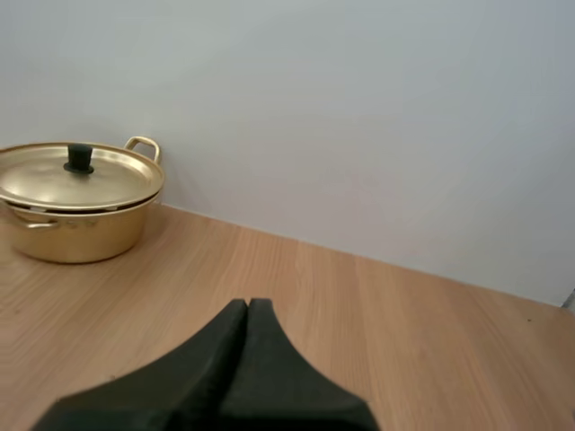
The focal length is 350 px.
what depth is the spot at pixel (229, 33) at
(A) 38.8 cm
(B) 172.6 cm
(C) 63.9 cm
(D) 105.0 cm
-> (A)
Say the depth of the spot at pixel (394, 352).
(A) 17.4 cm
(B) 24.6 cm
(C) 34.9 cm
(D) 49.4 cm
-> (C)
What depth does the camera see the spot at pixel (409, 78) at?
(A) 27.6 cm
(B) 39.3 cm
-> (B)
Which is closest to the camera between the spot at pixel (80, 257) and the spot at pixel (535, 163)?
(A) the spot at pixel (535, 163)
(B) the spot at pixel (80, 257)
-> (B)
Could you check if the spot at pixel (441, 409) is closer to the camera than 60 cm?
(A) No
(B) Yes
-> (B)
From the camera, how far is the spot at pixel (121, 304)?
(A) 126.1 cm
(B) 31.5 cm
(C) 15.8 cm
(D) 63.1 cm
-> (B)
